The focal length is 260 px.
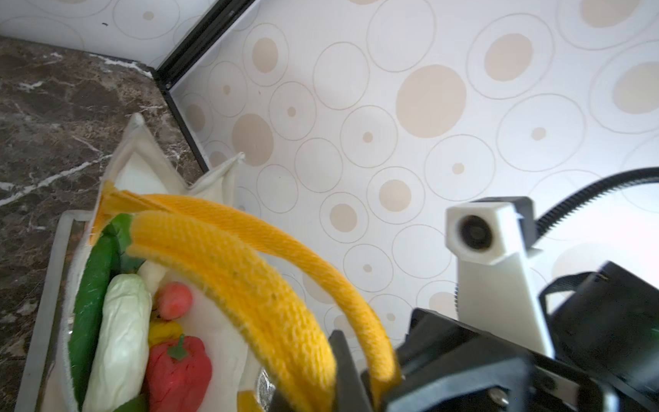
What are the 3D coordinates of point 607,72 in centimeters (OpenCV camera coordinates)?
(36.3, -16.4, 35.3)

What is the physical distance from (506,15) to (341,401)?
0.487 metres

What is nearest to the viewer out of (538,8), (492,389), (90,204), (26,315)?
(492,389)

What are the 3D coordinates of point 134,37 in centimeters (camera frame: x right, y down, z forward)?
(-35.0, -28.2, 43.3)

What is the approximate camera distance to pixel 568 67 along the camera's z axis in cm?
36.3

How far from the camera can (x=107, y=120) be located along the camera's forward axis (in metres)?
0.386

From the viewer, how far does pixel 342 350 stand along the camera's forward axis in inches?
3.21

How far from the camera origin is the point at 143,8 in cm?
39.4

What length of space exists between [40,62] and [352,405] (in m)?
0.545

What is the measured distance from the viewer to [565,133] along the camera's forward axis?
0.383 meters

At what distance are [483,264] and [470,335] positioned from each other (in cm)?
3.9

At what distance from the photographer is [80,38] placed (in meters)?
0.380

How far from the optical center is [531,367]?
0.137 meters

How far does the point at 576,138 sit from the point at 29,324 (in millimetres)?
704

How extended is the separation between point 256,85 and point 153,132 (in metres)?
0.211

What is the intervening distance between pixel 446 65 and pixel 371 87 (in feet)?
0.387

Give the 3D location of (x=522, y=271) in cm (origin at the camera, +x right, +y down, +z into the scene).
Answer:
(10.6, 3.4, 14.9)

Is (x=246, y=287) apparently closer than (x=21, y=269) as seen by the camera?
Yes

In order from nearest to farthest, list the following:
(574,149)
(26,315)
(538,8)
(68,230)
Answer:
1. (26,315)
2. (68,230)
3. (538,8)
4. (574,149)

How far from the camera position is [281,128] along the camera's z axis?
52.0 cm

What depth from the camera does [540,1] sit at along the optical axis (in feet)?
1.155

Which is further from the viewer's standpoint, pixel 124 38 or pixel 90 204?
pixel 124 38

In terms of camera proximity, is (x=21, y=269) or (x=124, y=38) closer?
(x=21, y=269)
